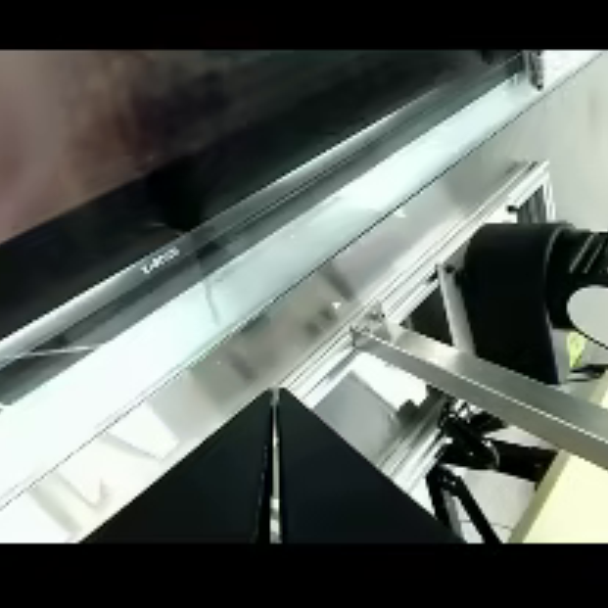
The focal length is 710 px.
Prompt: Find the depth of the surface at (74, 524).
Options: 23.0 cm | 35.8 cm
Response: 35.8 cm

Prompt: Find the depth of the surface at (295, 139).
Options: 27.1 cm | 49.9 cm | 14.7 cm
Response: 49.9 cm

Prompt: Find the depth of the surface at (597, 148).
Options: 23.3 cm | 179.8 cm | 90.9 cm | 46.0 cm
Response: 90.9 cm

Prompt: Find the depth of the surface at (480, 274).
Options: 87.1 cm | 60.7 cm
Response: 60.7 cm

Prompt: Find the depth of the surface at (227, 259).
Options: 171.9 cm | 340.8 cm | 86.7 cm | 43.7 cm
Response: 43.7 cm

